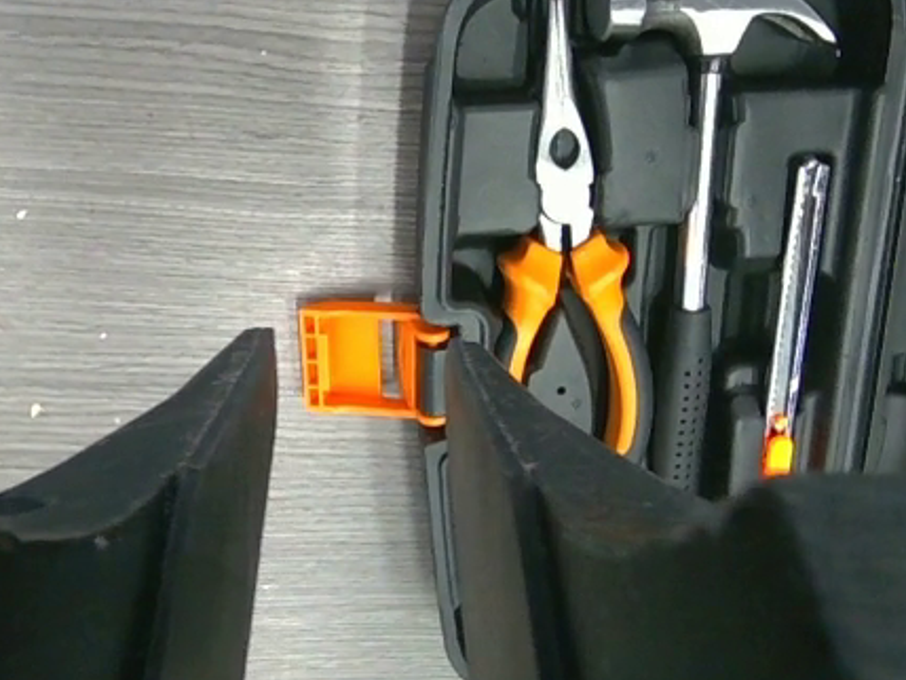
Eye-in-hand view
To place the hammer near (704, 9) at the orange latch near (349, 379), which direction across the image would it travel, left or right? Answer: left
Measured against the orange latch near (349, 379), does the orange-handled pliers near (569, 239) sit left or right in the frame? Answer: right
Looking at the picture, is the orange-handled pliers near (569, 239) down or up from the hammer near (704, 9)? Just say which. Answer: down
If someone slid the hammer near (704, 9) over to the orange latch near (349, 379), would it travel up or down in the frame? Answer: down
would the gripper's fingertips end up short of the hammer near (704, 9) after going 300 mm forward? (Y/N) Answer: N
